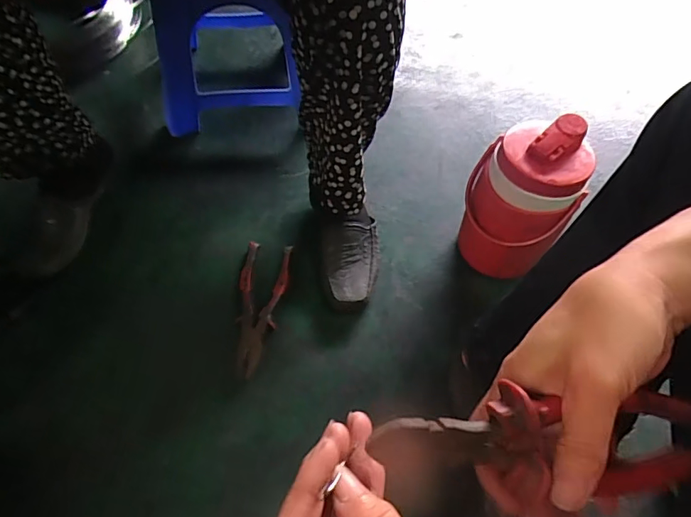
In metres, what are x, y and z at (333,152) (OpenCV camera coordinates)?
(-0.013, -0.120, 0.539)

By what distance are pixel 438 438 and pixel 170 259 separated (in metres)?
0.548

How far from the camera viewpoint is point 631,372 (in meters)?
0.202

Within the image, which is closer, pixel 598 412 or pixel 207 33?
pixel 598 412

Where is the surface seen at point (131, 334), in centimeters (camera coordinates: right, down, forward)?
(-27.2, 9.6, 60.5)

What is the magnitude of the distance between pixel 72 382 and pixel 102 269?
0.488ft

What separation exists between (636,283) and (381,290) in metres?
0.452

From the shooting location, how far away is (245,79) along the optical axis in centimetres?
91.9

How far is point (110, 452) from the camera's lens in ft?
1.774

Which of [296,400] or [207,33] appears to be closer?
[296,400]

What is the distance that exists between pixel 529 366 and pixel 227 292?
19.28 inches

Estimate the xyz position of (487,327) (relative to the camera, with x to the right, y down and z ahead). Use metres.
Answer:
(0.150, 0.072, 0.503)

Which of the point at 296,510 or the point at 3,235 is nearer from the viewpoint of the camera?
the point at 296,510

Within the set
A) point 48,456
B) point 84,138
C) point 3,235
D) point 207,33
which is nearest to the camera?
point 48,456

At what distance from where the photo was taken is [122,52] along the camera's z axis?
93.6 cm

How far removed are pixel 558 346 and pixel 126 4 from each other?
1.098 m

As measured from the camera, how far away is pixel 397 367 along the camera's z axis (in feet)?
2.019

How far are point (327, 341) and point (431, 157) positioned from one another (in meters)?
0.387

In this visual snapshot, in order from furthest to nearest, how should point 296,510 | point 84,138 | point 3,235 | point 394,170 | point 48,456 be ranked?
1. point 394,170
2. point 84,138
3. point 3,235
4. point 48,456
5. point 296,510

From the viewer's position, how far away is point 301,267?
657 mm

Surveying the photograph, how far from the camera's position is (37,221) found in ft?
2.057

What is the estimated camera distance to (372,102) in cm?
51.4

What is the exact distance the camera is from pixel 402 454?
0.204 m
